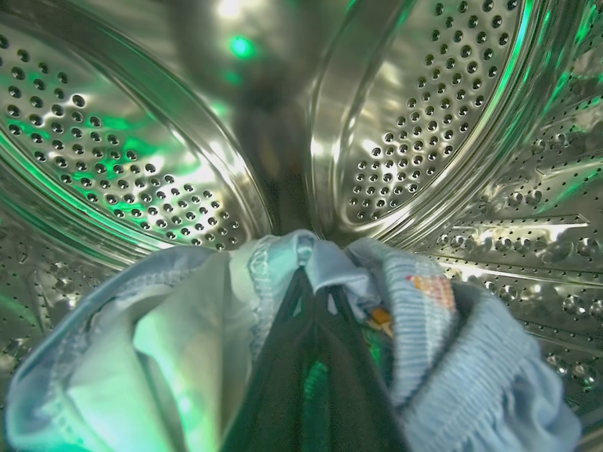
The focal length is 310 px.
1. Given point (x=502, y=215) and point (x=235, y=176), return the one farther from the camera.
point (x=235, y=176)
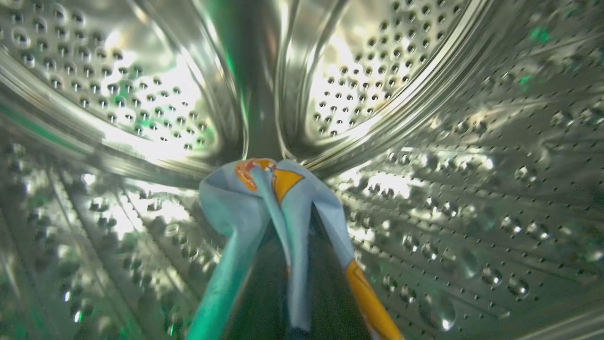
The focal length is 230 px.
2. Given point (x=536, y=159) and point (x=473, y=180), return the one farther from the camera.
point (x=473, y=180)
